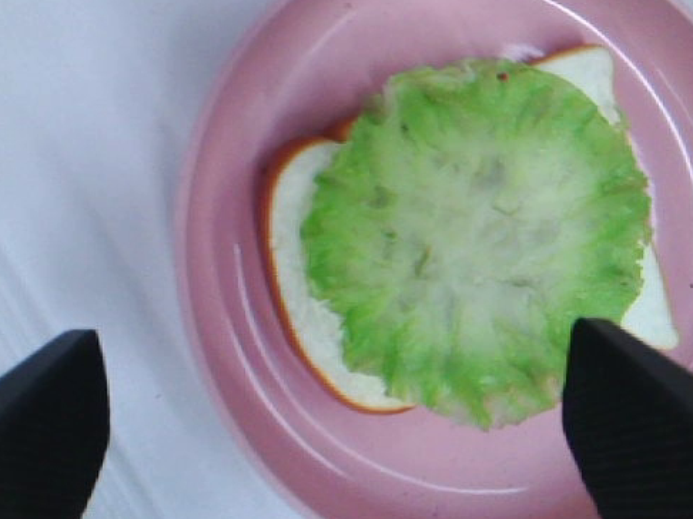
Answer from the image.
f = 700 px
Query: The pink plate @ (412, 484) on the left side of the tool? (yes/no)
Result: No.
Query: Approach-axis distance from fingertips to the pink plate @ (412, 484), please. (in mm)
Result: It's 89 millimeters.
